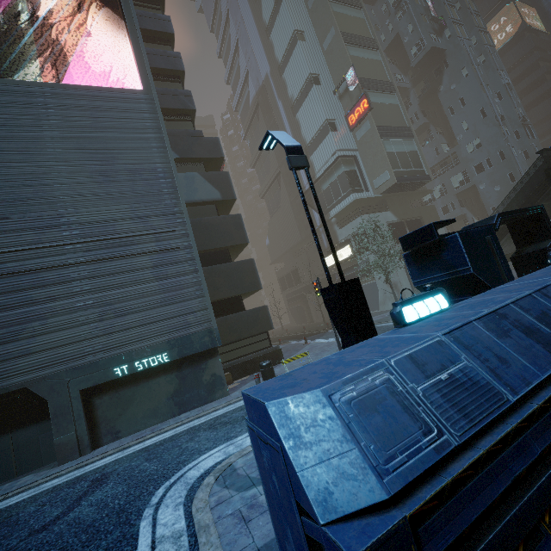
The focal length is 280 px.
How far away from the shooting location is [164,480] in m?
6.12

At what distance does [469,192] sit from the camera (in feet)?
134

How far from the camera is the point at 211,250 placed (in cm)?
1641

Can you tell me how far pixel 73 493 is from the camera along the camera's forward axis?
22.5 ft

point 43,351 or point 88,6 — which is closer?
point 43,351

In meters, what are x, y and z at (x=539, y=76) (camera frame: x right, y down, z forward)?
(46.81, -35.36, 48.88)

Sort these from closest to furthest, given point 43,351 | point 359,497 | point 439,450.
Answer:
point 359,497
point 439,450
point 43,351

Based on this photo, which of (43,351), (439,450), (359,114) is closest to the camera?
(439,450)

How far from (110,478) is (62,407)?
13.4 feet

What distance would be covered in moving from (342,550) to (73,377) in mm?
11347

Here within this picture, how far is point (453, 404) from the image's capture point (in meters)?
2.72

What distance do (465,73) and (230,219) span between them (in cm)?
3985

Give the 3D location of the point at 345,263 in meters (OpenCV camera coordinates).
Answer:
(8.27, -1.47, 32.47)

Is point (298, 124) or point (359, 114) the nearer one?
point (359, 114)

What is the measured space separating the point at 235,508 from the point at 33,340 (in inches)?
380

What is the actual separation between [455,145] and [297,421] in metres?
52.8

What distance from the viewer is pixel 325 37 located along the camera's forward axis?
1264 inches

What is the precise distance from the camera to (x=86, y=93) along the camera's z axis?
41.3 ft

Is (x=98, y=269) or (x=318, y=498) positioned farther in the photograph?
(x=98, y=269)

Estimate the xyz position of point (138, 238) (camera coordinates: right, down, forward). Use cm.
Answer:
(-594, -158, 1192)

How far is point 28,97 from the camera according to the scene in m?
11.6

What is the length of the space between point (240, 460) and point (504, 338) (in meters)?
5.52

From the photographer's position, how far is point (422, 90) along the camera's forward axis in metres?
40.7
